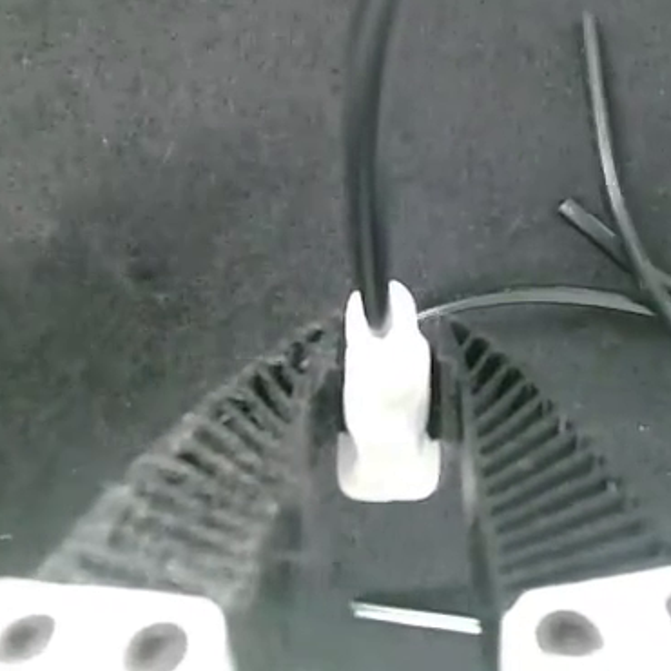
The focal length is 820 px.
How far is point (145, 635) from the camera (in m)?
0.07
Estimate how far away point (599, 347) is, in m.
0.21
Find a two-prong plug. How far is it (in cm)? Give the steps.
Pixel: (388, 434)
Endpoints: (343, 391), (430, 391)
Span in pixels = 430 − 343 = 87 px
Real span ≈ 1.3 cm
Depth = focal length × real span / span in pixels = 820 × 1.3 / 87 = 12.3 cm
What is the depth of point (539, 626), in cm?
7.4
